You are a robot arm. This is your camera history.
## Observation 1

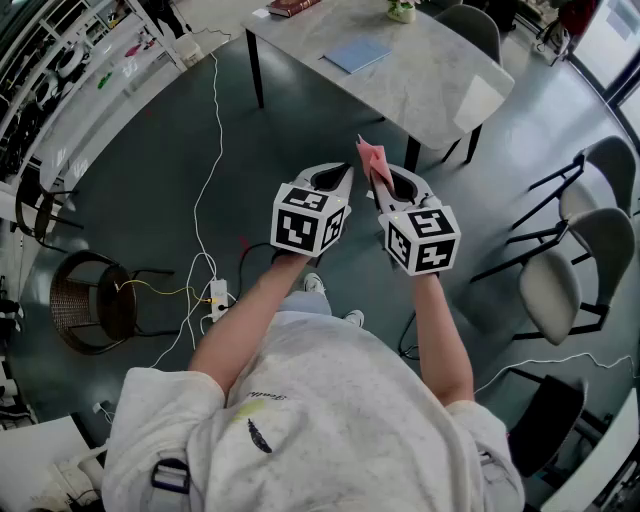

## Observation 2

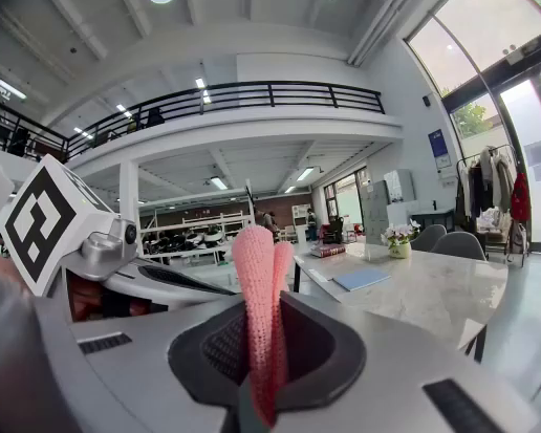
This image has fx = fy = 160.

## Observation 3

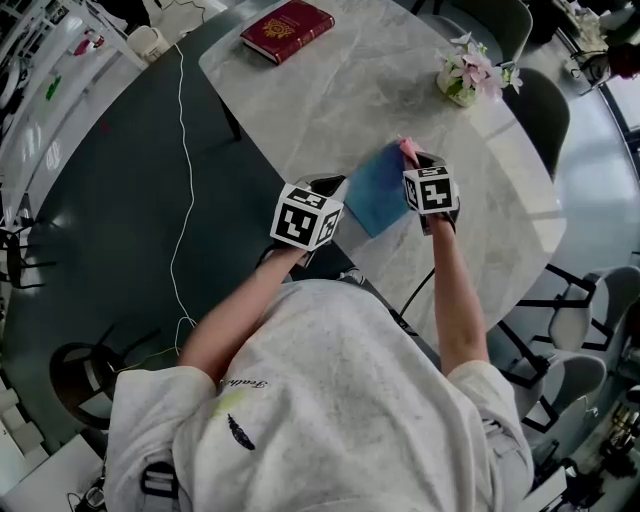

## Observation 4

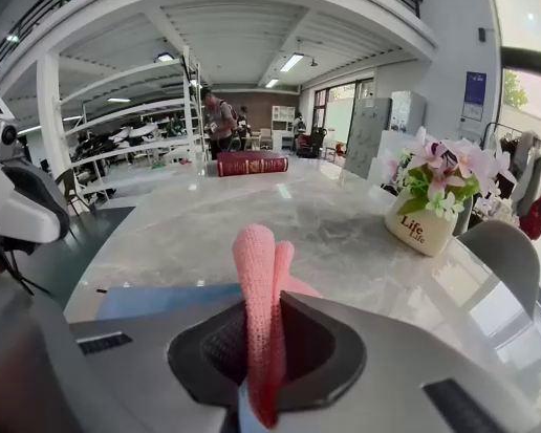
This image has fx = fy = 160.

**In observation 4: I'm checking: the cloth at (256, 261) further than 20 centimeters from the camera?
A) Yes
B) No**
B

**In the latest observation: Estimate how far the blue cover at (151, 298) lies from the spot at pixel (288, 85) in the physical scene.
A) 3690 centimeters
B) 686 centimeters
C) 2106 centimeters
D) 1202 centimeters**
B

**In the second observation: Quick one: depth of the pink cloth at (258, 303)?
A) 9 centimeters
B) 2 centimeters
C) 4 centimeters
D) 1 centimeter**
A

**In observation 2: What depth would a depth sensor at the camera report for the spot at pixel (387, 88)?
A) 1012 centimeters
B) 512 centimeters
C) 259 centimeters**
C

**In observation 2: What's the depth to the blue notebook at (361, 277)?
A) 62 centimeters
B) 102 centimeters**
A

